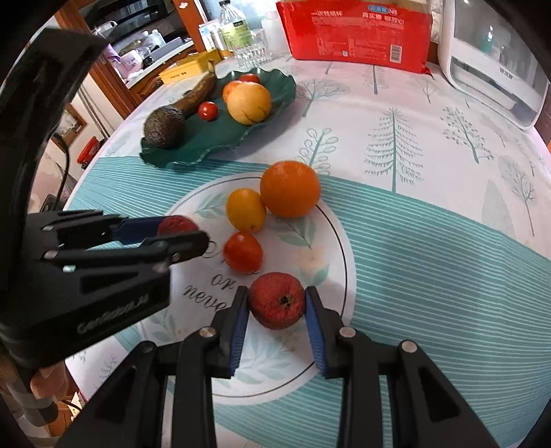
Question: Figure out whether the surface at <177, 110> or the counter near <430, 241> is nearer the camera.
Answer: The counter near <430, 241>, it seems.

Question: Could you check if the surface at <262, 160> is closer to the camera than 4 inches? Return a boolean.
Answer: false

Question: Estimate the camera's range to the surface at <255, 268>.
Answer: Maybe 146 millimeters.

